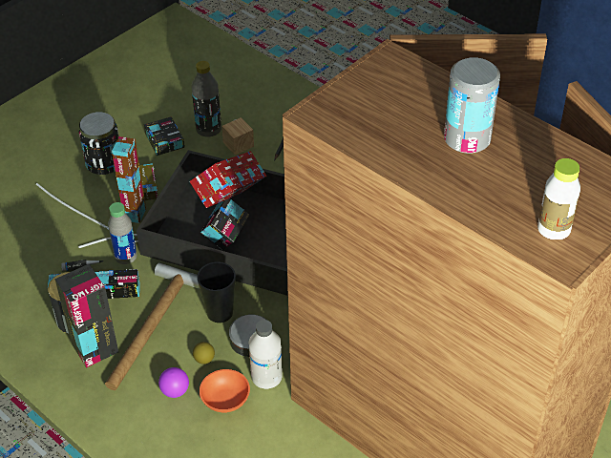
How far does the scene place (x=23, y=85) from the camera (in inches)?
109.54

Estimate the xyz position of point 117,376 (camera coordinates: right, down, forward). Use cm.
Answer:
(-35.6, 28.0, 217.6)

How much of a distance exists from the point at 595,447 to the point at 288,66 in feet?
8.522

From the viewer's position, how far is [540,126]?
1635 millimetres

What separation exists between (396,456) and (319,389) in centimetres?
18.3

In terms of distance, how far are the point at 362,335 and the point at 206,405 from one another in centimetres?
42.2

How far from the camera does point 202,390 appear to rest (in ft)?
7.064

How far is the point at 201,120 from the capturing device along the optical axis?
264.1cm

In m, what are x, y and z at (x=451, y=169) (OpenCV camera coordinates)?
(0.200, -0.082, 1.576)

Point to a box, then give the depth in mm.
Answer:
(224, 223), 2395 mm

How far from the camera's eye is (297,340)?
6.601 ft

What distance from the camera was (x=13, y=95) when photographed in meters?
2.776

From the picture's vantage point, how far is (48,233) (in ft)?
8.094

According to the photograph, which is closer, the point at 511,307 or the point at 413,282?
the point at 511,307

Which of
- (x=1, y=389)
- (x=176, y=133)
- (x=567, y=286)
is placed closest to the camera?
(x=567, y=286)

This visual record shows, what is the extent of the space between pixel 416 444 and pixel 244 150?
0.956 meters

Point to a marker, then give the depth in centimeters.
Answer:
(77, 263), 238.4 centimeters

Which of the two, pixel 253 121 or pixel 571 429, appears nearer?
pixel 571 429

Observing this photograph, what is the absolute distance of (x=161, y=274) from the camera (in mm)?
2361
